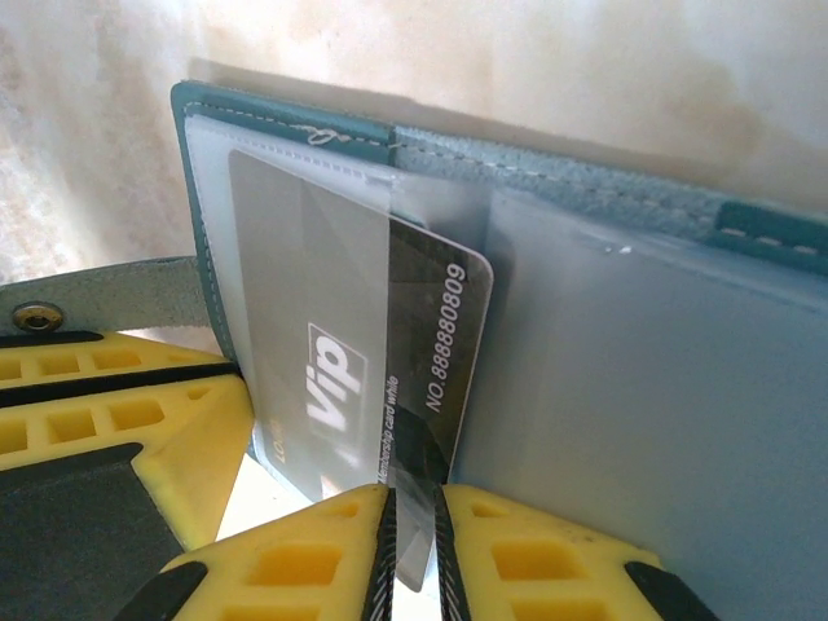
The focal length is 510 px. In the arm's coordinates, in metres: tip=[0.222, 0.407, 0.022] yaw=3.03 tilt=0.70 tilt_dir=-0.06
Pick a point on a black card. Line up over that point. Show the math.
Black card: pixel (439, 337)
Going straight down, the gripper lands at: (422, 503)
Error right in the image ≈ 0.004 m
Error up in the image ≈ 0.038 m
Image right, in the arm's axes = (cos(yaw), sin(yaw)) = (cos(3.03), sin(3.03)) = (-0.994, 0.111)
Image up, in the arm's axes = (-sin(yaw), cos(yaw)) = (-0.111, -0.994)
Move = error right × image right + error up × image up = 0.004 × (-0.994, 0.111) + 0.038 × (-0.111, -0.994) = (-0.008, -0.037) m
Target = tip + move = (0.222, 0.407) + (-0.008, -0.037) = (0.214, 0.370) m
Length of the move = √((-0.008)² + (-0.037)²) = 0.038 m
Lined up before the move (within 0.02 m)? 0.038 ≥ 0.02, so no
